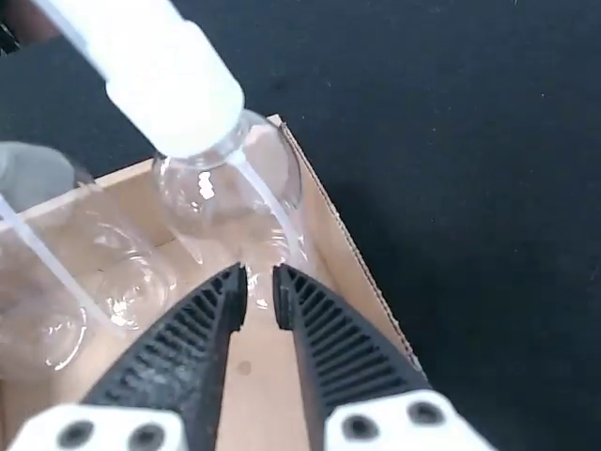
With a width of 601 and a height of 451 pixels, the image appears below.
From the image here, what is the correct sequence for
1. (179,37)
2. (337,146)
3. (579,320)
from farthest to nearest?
1. (337,146)
2. (579,320)
3. (179,37)

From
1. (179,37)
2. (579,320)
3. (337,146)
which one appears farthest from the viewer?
(337,146)

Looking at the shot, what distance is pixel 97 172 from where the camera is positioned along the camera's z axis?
0.749ft

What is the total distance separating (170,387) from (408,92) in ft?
0.659

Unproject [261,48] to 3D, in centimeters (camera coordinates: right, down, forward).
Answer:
(-2.0, -10.1, 25.4)

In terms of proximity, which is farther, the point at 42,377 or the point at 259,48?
the point at 259,48

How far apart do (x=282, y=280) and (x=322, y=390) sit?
37 mm

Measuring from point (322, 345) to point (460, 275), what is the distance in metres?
0.113

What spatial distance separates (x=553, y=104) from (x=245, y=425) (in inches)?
8.56

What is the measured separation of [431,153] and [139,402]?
17.9cm

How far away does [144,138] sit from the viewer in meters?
0.235

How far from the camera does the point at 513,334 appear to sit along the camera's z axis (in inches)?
6.73

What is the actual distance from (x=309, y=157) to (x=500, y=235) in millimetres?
97

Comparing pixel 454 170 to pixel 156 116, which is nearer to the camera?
pixel 156 116

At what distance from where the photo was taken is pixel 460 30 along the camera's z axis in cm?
25.6

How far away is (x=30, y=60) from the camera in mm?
273

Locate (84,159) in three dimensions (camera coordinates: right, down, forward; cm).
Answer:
(-11.4, -3.3, 23.3)

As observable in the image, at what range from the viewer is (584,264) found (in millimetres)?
184

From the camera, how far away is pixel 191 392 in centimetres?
8.0

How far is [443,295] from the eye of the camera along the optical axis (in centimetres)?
18.1

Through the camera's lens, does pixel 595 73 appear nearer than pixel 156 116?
No

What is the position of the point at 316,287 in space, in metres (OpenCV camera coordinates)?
(0.005, 0.017, 0.109)

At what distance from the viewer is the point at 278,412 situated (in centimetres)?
16.4
